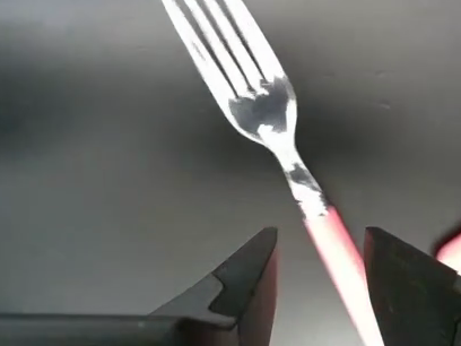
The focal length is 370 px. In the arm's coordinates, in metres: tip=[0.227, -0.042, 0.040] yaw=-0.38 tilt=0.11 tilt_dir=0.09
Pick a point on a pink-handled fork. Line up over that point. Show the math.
Pink-handled fork: at (261, 106)
Going straight down, the gripper lands at: (296, 186)
Error right in the picture ~ -0.015 m
Error up in the picture ~ 0.035 m
Picture right, in the arm's axes = (cos(yaw), sin(yaw)) = (cos(-0.38), sin(-0.38)) = (0.929, -0.371)
Picture up, in the arm's axes = (-sin(yaw), cos(yaw)) = (0.371, 0.929)
Move = error right * picture right + error up * picture up = -0.015 * (0.929, -0.371) + 0.035 * (0.371, 0.929) = (-0.001, 0.038) m
Target = tip + move = (0.227, -0.042) + (-0.001, 0.038) = (0.226, -0.004) m
Length of the move = sqrt((-0.001)**2 + 0.038**2) = 0.038 m
Lined up before the move (within 0.02 m)? 0.038 >= 0.02, so no
